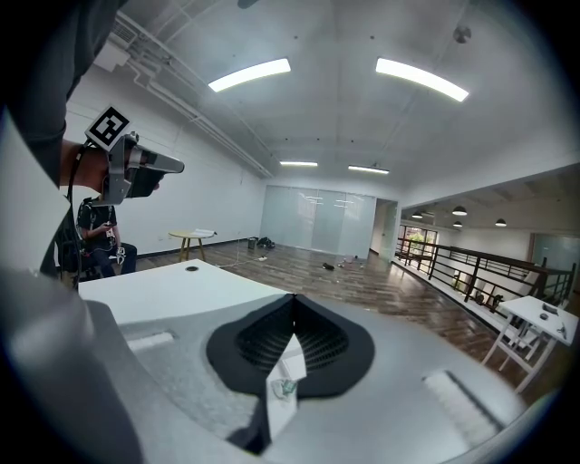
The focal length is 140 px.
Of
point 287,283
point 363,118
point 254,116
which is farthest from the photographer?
point 254,116

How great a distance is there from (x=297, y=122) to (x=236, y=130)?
1.590 metres

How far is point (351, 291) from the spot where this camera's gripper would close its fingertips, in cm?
226.1

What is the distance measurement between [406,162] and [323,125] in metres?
3.106

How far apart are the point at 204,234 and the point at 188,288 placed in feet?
4.013

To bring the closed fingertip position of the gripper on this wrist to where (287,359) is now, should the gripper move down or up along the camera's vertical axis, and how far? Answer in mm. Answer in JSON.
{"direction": "down", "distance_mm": 203}

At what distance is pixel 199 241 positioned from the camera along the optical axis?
148.0 cm

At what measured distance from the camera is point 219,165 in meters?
2.960

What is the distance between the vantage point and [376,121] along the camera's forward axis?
2339mm

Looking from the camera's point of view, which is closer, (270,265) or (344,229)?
(270,265)

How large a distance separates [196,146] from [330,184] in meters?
3.985

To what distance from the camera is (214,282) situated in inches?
18.01

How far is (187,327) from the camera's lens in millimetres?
229

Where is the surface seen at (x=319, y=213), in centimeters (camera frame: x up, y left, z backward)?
(62.2, -83.4, -465.5)

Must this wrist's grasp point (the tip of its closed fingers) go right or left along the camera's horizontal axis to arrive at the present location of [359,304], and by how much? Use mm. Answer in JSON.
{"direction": "right", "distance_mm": 861}

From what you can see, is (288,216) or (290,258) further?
(288,216)

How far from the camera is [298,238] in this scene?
484.8 cm

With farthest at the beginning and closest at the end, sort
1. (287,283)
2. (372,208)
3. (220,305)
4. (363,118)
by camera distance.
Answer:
(372,208) > (363,118) > (287,283) > (220,305)

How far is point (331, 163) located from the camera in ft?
14.704

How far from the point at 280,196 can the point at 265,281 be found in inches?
142.11

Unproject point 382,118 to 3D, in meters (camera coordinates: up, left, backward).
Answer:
(2.413, -1.865, -2.142)

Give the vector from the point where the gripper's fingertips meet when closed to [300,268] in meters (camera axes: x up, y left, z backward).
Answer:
(-0.714, -0.117, -2.680)

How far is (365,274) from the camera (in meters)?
2.850

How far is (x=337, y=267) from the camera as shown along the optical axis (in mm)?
3127

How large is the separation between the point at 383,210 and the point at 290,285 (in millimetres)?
5010

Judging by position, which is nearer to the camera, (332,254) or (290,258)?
(290,258)

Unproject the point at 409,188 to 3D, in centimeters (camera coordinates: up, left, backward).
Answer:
(137.1, -366.0, -358.9)
